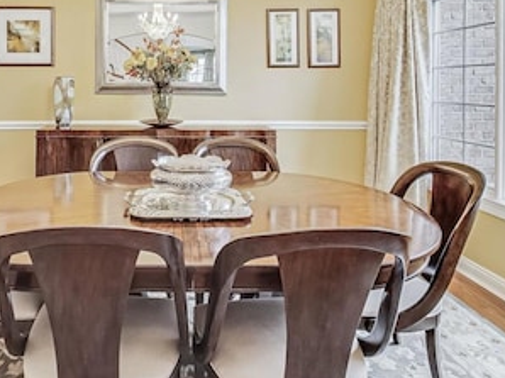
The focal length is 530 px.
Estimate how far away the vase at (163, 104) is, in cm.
406.2
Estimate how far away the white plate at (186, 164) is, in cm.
211.9
